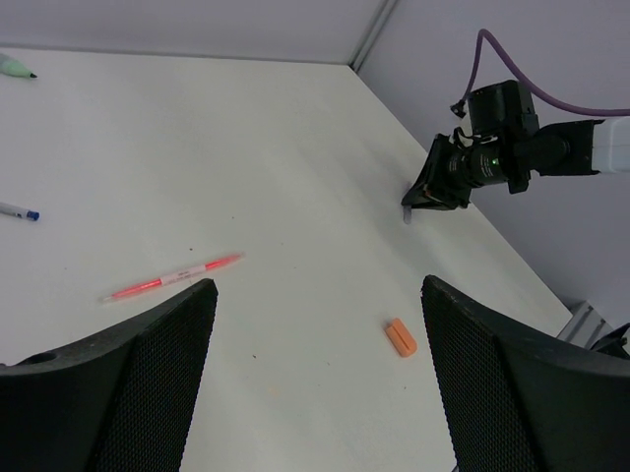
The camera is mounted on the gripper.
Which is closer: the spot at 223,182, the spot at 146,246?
The spot at 146,246
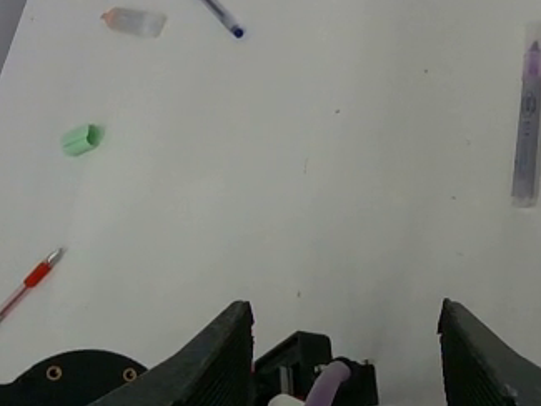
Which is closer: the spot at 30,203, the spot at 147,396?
The spot at 147,396
